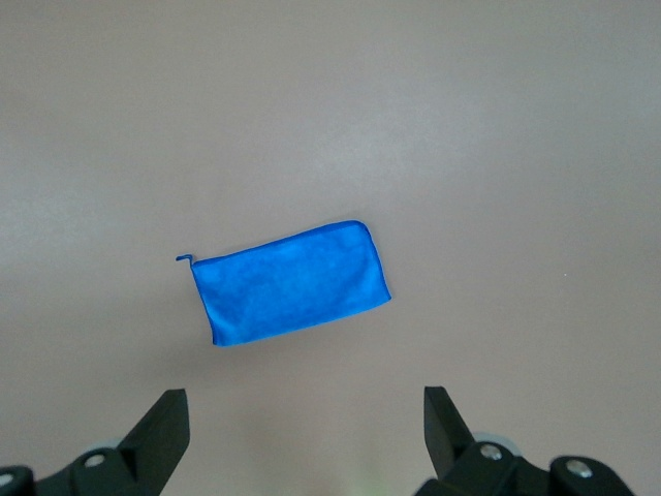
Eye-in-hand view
Along the camera's viewing axis, the spot at (19,93) is 60.8 cm out.
The spot at (466,313) lies at roughly 66.3 cm from the camera.
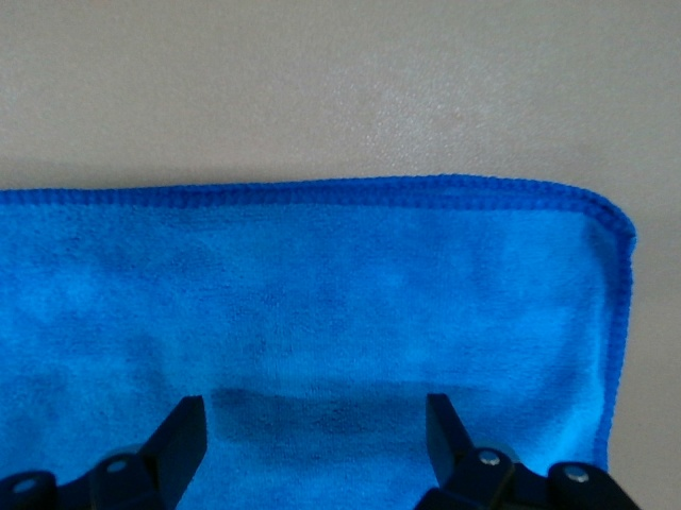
Along the camera's viewing axis, the spot at (199,455) is 14.4 cm out.
The spot at (513,395) lies at roughly 15.1 cm from the camera.
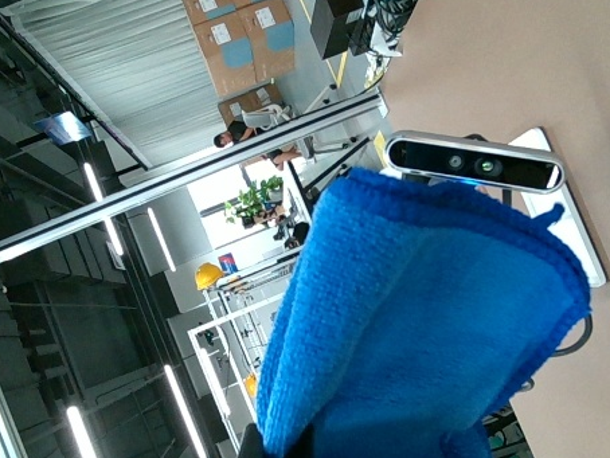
Along the camera's viewing axis, the spot at (401,161) is 46.3 cm out.
The spot at (414,235) lies at roughly 13.2 cm from the camera.
